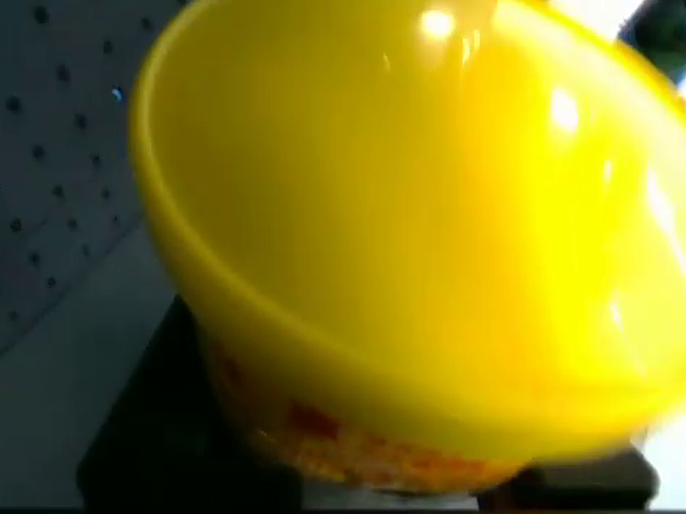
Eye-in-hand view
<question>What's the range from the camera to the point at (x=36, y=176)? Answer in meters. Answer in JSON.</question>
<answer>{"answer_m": 0.21}</answer>
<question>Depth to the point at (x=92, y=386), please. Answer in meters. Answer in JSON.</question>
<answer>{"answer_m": 0.22}</answer>
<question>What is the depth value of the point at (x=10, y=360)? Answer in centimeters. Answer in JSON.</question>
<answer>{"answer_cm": 22}</answer>
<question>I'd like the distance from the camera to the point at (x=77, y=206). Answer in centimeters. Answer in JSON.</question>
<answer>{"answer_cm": 24}</answer>
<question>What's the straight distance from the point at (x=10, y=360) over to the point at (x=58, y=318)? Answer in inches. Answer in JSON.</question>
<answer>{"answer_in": 1}</answer>
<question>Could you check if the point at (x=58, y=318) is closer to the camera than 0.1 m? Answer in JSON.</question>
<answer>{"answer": false}</answer>
